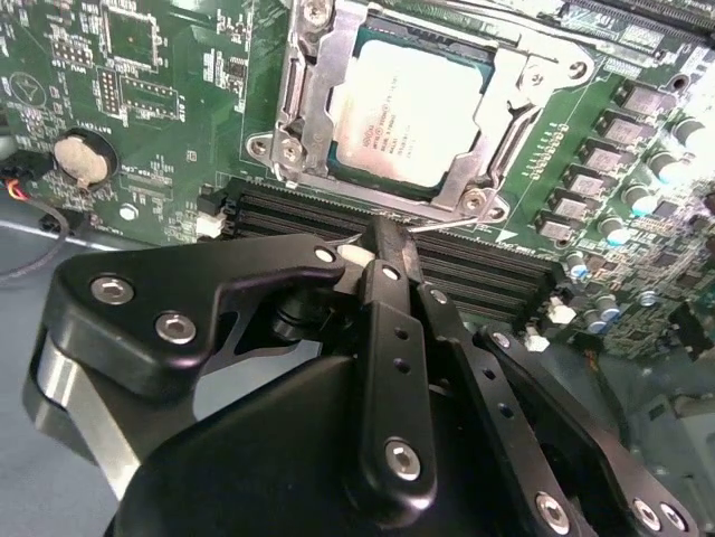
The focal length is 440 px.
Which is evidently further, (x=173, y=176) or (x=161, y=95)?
(x=173, y=176)

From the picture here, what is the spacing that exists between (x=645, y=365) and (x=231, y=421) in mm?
235

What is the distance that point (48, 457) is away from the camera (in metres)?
0.133

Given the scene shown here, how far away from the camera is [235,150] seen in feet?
0.551

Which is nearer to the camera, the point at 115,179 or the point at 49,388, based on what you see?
the point at 49,388

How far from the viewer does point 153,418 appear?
66 millimetres

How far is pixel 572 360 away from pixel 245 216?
171 millimetres

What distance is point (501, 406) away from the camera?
0.086 m

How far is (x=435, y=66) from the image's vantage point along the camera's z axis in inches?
5.29

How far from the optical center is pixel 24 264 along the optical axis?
0.183m

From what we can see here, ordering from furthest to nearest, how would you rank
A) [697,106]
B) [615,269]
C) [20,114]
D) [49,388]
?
1. [615,269]
2. [20,114]
3. [697,106]
4. [49,388]

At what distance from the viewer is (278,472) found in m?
0.061

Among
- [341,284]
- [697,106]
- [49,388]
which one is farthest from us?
[697,106]

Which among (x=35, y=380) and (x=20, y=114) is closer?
(x=35, y=380)

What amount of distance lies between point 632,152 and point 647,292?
73 mm

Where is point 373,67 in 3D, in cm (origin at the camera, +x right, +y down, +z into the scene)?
(0.6, -6.1, 13.6)

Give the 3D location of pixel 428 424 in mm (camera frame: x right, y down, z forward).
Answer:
(12, 26, 71)

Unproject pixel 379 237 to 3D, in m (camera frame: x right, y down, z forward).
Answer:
(0.007, -0.009, 0.141)

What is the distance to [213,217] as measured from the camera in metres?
0.170

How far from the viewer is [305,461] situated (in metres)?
0.064

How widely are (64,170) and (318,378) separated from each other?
0.156m

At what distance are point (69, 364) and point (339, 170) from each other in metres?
0.116
